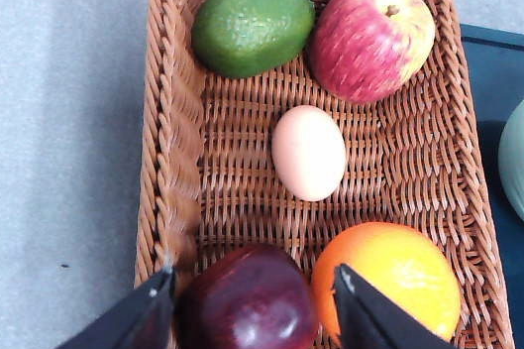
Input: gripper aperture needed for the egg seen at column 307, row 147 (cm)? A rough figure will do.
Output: around 4 cm
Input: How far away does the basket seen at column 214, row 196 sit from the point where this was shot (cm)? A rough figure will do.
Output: around 28 cm
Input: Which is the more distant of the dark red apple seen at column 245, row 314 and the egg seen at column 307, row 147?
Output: the egg
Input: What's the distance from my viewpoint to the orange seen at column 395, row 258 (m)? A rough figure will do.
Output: around 0.23 m
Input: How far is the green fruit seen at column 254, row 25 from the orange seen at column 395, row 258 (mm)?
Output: around 148 mm
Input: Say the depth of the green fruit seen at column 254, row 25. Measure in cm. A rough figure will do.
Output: around 25 cm
